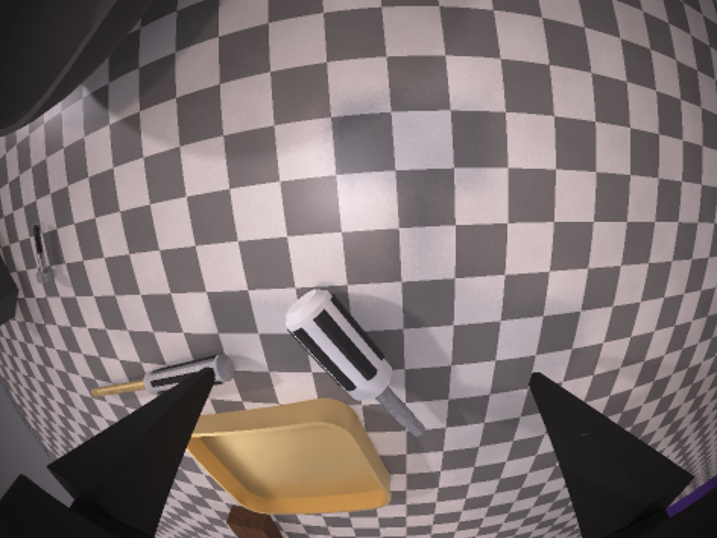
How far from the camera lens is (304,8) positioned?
8.5 cm

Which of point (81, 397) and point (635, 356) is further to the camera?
point (81, 397)

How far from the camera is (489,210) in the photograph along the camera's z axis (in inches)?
4.16

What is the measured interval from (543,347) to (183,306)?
0.162 m

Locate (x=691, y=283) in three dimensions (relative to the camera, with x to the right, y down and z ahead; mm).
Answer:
(184, 8, 106)

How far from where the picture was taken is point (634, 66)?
78 millimetres

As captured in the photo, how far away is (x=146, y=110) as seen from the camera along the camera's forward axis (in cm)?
9.9

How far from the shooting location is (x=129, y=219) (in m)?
0.116

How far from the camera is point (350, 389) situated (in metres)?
0.110

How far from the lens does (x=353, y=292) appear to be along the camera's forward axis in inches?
4.71

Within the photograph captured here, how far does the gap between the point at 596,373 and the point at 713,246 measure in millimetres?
106

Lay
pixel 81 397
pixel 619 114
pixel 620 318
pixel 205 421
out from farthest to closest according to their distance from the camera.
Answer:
pixel 81 397
pixel 205 421
pixel 620 318
pixel 619 114

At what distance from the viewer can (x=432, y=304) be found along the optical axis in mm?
119

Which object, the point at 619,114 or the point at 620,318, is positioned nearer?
the point at 619,114

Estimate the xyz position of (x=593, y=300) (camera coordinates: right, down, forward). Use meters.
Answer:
(0.104, 0.014, 0.114)

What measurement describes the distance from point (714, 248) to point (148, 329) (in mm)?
313

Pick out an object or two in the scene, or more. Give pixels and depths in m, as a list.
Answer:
- tray (293, 458): 0.153 m
- screwdriver (173, 376): 0.128 m
- block (252, 526): 0.173 m
- bolt (44, 269): 0.123 m

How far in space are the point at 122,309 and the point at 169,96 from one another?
106mm
